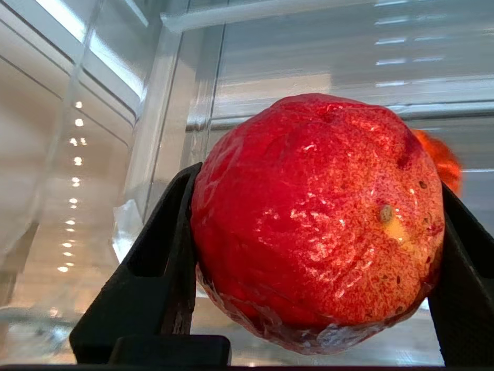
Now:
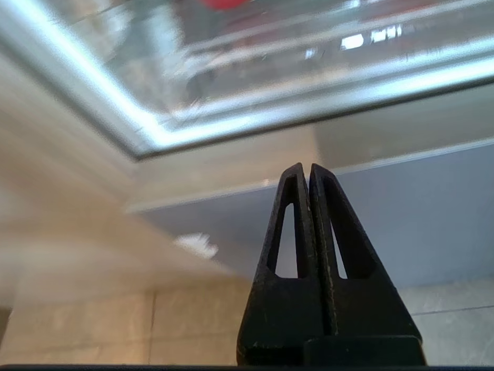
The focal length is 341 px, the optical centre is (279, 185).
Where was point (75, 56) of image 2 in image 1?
[97, 50]
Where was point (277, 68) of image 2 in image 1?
[272, 73]
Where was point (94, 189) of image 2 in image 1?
[111, 146]
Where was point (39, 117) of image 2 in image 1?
[66, 88]
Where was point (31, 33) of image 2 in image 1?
[61, 32]
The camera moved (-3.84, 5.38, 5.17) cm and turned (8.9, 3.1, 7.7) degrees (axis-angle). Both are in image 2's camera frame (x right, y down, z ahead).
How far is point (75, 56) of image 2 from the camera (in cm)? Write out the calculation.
Match in image 1: (97, 50)
Lens distortion: small
Without the rotation = (97, 50) rotated by (-8.9, -3.1, -7.7) degrees = (68, 131)
Shift in y = 131 - 56 = 75 px
Pixels from centre = 131 - 185 = -54 px
Depth = (focal length * move down - pixels from centre * move ahead) / shift = (341 * 5.38 - (-54) * 5.17) / 75 = (1834.58 - (-279.18)) / 75 = 2113.76 / 75 = 28.2 cm
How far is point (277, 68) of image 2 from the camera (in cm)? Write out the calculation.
Match in image 1: (272, 73)
Lens distortion: small
Without the rotation = (272, 73) rotated by (-8.9, -3.1, -7.7) degrees = (243, 132)
Shift in y = 132 - 68 = 64 px
Pixels from centre = 132 - 185 = -53 px
Depth = (focal length * move down - pixels from centre * move ahead) / shift = (341 * 5.38 - (-53) * 5.17) / 64 = (1834.58 - (-274.01)) / 64 = 2108.59 / 64 = 32.9 cm
